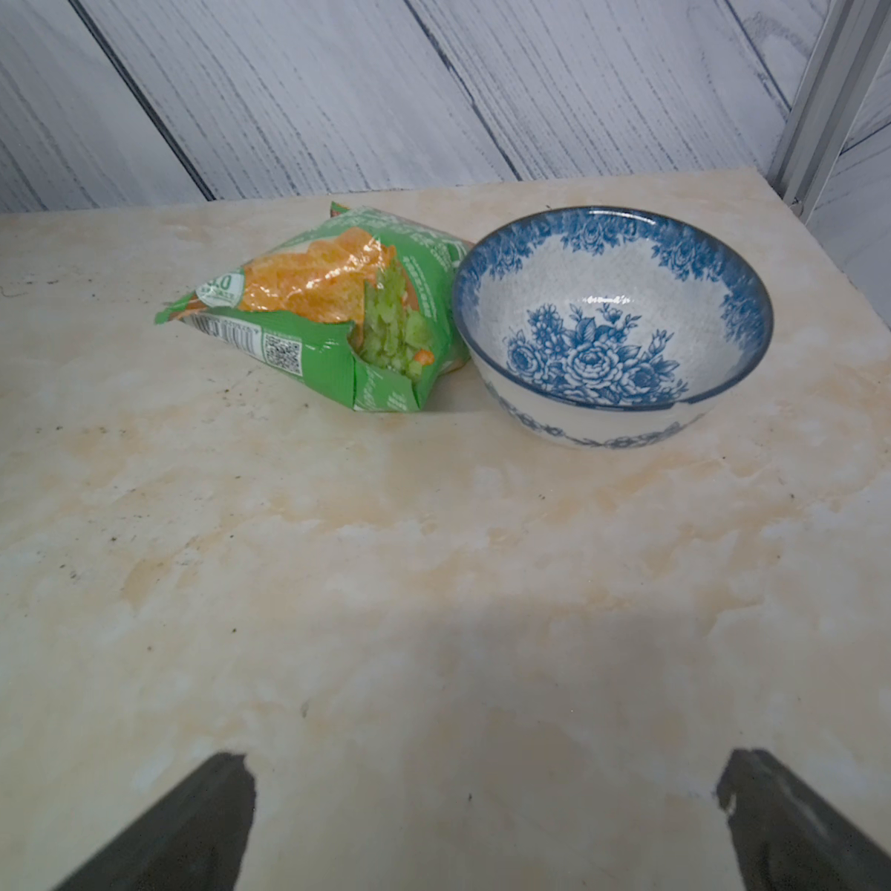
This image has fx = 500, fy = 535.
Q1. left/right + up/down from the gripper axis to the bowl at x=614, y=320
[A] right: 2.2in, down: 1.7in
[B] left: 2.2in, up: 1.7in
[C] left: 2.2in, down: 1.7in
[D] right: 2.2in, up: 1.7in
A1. [D]

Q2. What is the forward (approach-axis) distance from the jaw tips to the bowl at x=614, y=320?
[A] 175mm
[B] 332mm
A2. [A]

